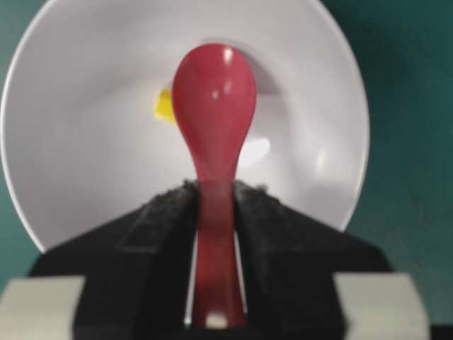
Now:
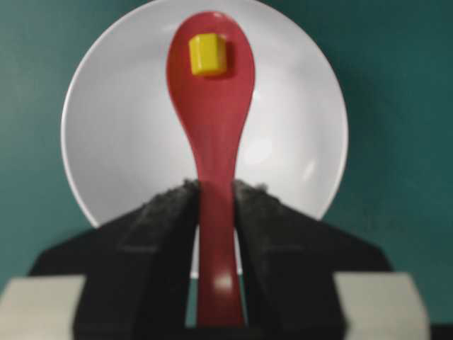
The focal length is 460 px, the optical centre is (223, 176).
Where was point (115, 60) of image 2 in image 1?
[55, 54]
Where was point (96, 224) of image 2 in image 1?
hidden
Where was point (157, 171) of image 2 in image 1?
[134, 182]
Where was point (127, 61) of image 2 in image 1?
[73, 54]
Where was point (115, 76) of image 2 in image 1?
[60, 74]
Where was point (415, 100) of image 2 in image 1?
[449, 52]
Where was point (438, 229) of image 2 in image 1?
out of view
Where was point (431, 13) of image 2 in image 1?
out of view
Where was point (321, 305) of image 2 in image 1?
on the gripper
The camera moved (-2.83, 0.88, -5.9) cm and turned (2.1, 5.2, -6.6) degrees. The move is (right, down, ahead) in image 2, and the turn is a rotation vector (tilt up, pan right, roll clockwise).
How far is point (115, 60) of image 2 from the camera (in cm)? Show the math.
Match in image 1: (55, 54)
Lens distortion: small
Without the rotation = (55, 54) rotated by (-2.1, -5.2, 6.6) degrees = (23, 46)
Parallax in x = 23 - 115 = -92 px
Pixels from centre = 23 - 223 = -200 px
Depth = (focal length * move right - pixels from centre * move ahead) / parallax = (460 * (-2.83) - (-200) * (-5.9)) / (-92) = (-1301.8 - 1180) / (-92) = -2481.8 / (-92) = 27.0 cm
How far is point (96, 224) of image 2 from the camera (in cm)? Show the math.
Match in image 1: hidden, so can't triangulate
Estimated depth ~ 26.1 cm
